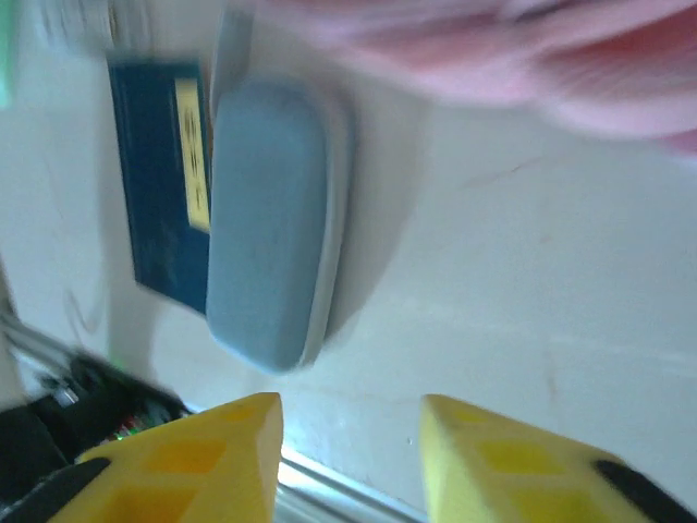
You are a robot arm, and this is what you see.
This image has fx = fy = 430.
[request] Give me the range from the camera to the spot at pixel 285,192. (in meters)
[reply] 0.222 meters
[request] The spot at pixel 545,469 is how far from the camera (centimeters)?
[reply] 6.8 centimeters
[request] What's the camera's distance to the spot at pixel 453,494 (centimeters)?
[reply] 6.9 centimeters
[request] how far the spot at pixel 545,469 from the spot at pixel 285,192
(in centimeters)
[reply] 18.0 centimeters
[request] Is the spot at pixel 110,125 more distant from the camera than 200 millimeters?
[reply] yes
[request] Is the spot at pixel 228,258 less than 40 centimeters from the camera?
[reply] yes
